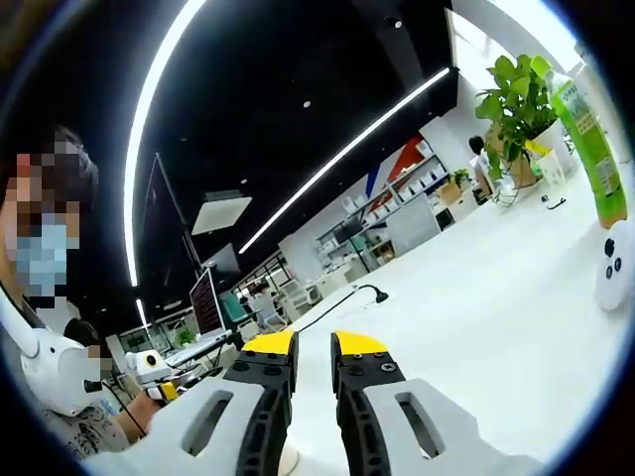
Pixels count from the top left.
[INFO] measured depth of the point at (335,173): 473.3 cm
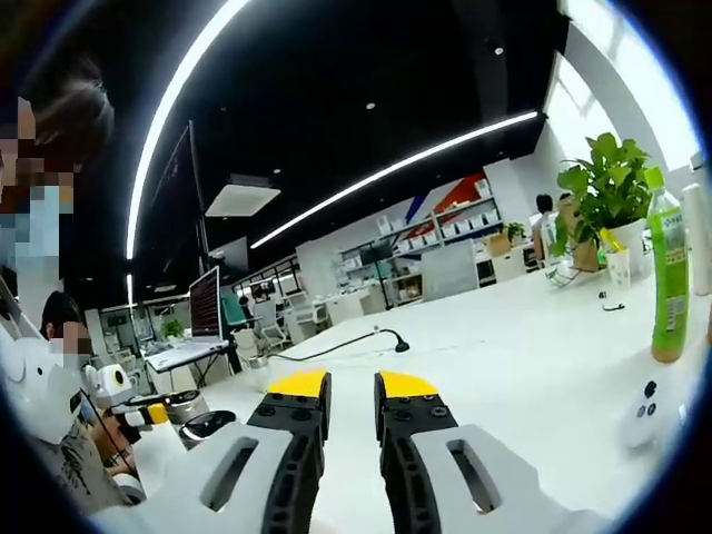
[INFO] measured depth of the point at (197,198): 56.4 cm
